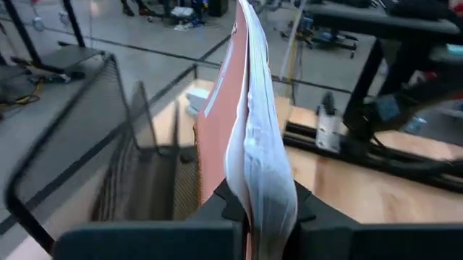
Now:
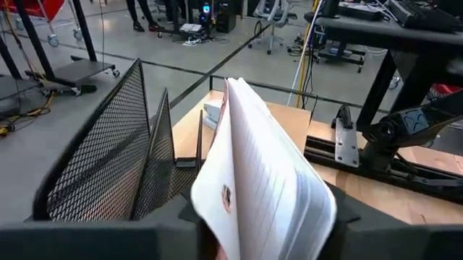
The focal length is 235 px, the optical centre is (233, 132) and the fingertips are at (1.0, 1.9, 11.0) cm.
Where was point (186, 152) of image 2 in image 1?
[167, 140]
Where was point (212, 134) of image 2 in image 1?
[192, 122]
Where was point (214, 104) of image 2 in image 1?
[198, 94]
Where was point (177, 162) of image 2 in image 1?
[159, 149]
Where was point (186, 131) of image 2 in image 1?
[169, 119]
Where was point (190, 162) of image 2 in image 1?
[171, 149]
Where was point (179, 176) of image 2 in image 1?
[160, 163]
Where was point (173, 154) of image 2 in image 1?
[154, 144]
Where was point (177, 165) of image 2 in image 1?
[159, 152]
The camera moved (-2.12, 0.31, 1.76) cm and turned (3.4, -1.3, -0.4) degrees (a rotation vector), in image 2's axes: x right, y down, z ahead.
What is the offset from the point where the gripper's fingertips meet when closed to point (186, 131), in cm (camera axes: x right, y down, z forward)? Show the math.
Match in image 1: (169, 119)
Lens distortion: small
Without the rotation = (169, 119) rotated by (-3.4, 1.3, 0.4) degrees = (175, 133)
Shift in x = 175 - 186 = -11 px
Pixels from centre = 175 - 233 = -58 px
Depth = (focal length * move right - pixels from centre * move ahead) / shift = (235 * (-2.12) - (-58) * 1.76) / (-11) = (-498.2 - (-102.08)) / (-11) = -396.12 / (-11) = 36.0 cm
Right of the camera = (x - centre x) * depth / focal length = (186 - 233) * 36.0 / 235 = -7.2 cm
Down from the camera = (y - centre y) * depth / focal length = (131 - 132) * 36.0 / 235 = -0.2 cm
From the fingertips = (right, down, depth) - fingertips = (-7.2, -0.2, 36.0) - (1.0, 1.9, 11.0) = (-8.2, -2.1, 25.0) cm
If I closed now, would that point be between the fingertips? no
